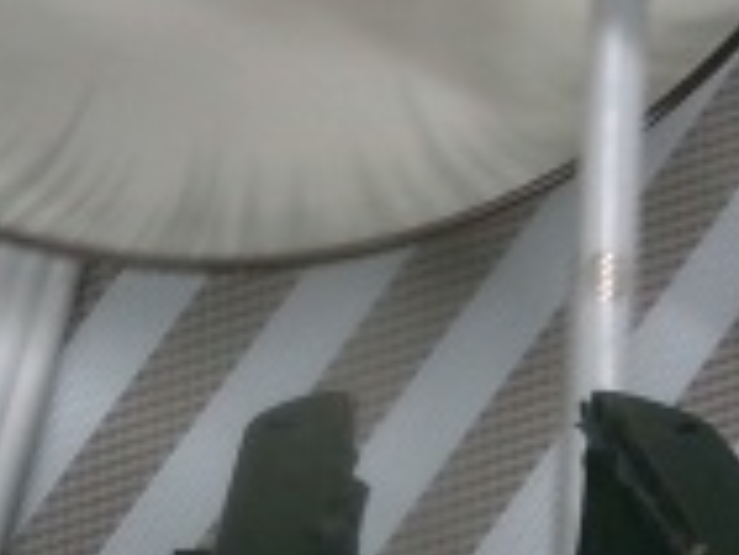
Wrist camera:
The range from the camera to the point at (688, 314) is 18 cm.
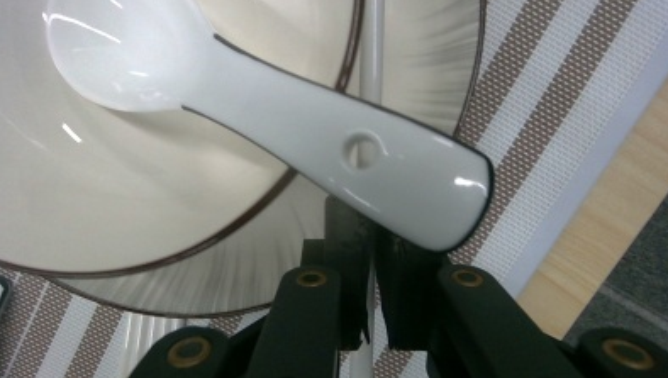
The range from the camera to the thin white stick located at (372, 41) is 9 cm.
